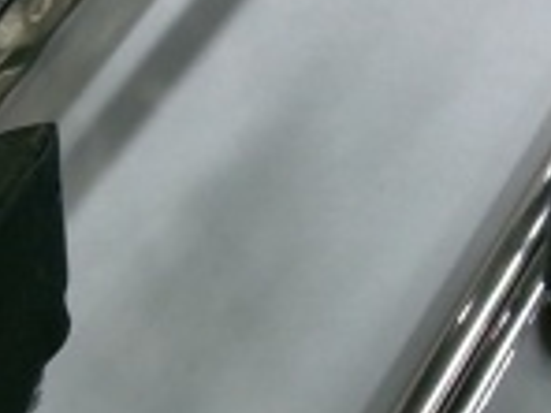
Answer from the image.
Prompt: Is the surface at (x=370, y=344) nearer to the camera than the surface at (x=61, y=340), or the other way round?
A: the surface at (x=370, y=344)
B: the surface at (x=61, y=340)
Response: B

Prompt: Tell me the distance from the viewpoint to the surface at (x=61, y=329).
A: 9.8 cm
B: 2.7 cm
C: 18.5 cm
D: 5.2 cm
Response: A

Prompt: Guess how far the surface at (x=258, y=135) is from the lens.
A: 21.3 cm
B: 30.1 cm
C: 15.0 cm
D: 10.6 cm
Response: C

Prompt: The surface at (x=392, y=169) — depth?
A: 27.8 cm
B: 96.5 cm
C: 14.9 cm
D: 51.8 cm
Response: C

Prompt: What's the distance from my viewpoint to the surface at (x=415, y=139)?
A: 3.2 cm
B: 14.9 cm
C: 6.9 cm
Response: B

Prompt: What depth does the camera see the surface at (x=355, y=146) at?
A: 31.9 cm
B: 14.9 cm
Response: B

